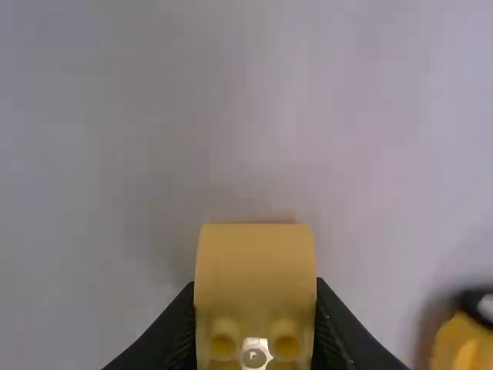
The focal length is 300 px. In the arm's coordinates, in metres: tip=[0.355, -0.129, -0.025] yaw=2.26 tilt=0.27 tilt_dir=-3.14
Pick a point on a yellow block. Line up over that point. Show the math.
Yellow block: pixel (254, 263)
Where the gripper would land: (254, 297)
Gap right in the image ~ -0.002 m
Gap up in the image ~ 0.018 m
Image right, in the arm's axes = (cos(yaw), sin(yaw)) = (cos(2.26), sin(2.26)) = (-0.636, 0.772)
Image up, in the arm's axes = (-sin(yaw), cos(yaw)) = (-0.772, -0.636)
Move = gap right * image right + gap up * image up = -0.002 * (-0.636, 0.772) + 0.018 * (-0.772, -0.636) = (-0.013, -0.013) m
New position = tip + move = (0.355, -0.129) + (-0.013, -0.013) = (0.342, -0.142) m
Distance to move = sqrt((-0.013)**2 + (-0.013)**2) = 0.018 m
Lined up before moving (within 0.02 m)? 0.018 < 0.02, so yes
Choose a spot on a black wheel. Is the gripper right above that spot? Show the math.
Black wheel: pixel (479, 303)
Where the gripper would land: (254, 297)
Gap right in the image ~ 0.093 m
Gap up in the image ~ -0.018 m
Image right, in the arm's axes = (cos(yaw), sin(yaw)) = (cos(2.26), sin(2.26)) = (-0.636, 0.772)
Image up, in the arm's axes = (-sin(yaw), cos(yaw)) = (-0.772, -0.636)
Move = gap right * image right + gap up * image up = 0.093 * (-0.636, 0.772) + (-0.018) * (-0.772, -0.636) = (-0.045, 0.083) m
New position = tip + move = (0.355, -0.129) + (-0.045, 0.083) = (0.310, -0.046) m
Distance to move = sqrt((-0.045)**2 + 0.083**2) = 0.094 m
Lined up (within 0.02 m)? 0.094 >= 0.02, so no
